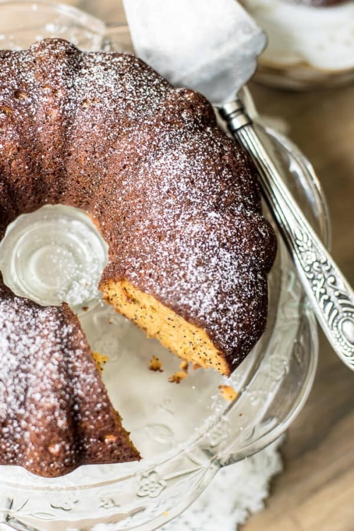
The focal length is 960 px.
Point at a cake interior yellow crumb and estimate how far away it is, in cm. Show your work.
Location: (163, 325)
Edges: (103, 282), (228, 370)
Span in pixels = √((228 − 103)² + (370 − 282)²) = 153 px
Real span ≈ 8.3 cm
Distance = focal length × real span ÷ span in pixels = 960 × 8.3 ÷ 153 = 52.1 cm
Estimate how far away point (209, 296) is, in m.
0.495
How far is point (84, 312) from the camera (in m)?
0.556
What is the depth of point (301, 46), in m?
0.661
